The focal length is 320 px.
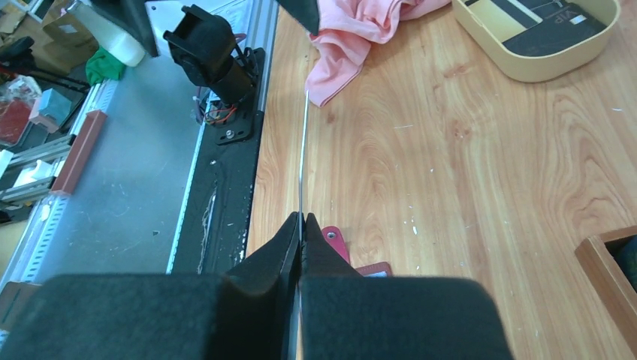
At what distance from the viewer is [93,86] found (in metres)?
0.862

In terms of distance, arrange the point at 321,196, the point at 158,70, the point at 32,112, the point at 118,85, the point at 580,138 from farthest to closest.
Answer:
1. the point at 32,112
2. the point at 118,85
3. the point at 158,70
4. the point at 321,196
5. the point at 580,138

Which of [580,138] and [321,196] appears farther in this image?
[321,196]

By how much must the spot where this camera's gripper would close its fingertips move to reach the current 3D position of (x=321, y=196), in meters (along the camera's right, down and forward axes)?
(0.013, 0.004, 0.252)

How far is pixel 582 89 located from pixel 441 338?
406 millimetres

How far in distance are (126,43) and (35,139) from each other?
9.490 ft

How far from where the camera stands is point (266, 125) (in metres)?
0.503

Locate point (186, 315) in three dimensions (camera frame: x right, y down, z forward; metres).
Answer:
(-0.013, 0.013, 0.031)

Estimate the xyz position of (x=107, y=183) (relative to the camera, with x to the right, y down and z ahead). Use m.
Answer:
(-0.402, 0.010, 0.621)

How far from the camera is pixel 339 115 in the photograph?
1.473ft

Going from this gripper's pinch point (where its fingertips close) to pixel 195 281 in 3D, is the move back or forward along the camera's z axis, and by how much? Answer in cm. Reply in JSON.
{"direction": "back", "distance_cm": 11.6}

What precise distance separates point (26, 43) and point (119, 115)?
2.580 meters

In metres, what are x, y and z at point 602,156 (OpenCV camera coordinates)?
(0.261, -0.020, 0.291)

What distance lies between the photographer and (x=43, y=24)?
2889 mm

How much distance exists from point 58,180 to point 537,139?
0.830 metres

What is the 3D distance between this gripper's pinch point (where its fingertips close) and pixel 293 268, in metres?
0.064

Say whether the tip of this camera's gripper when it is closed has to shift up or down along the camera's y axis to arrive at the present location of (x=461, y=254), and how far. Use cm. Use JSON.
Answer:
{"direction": "down", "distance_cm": 5.3}

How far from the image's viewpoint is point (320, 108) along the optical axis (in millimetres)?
470

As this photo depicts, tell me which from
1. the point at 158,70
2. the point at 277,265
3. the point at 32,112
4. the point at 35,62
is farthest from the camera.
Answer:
the point at 32,112

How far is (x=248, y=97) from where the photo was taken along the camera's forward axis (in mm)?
537

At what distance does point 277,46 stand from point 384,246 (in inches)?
16.63

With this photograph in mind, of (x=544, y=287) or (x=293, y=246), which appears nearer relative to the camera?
(x=293, y=246)

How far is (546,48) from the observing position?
1.103 ft

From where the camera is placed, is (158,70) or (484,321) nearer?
(484,321)

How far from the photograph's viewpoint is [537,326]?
0.258m

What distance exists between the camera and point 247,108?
52.7 cm

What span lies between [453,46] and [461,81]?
0.060 m
